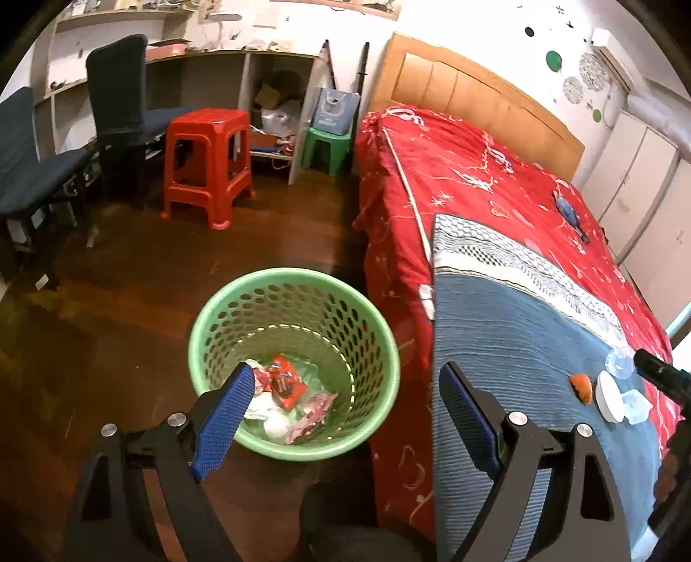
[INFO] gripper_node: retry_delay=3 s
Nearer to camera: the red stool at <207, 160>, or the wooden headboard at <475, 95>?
The red stool.
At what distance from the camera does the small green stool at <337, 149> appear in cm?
Approximately 146.9 cm.
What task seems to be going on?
It looks like someone is tidying up by putting trash from the bed into a basket.
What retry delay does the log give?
The log gives a retry delay of 3 s.
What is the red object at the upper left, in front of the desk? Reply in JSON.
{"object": "plastic stool"}
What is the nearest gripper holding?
The nearest gripper is open and isn't holding anything.
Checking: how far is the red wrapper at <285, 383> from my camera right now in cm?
Approximately 46.9 cm.
